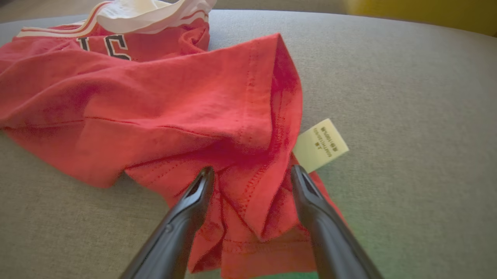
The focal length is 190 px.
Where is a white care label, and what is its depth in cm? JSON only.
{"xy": [320, 145], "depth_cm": 12.3}
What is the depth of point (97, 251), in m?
0.12
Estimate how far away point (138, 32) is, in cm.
17.5
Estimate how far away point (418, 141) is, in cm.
14.8
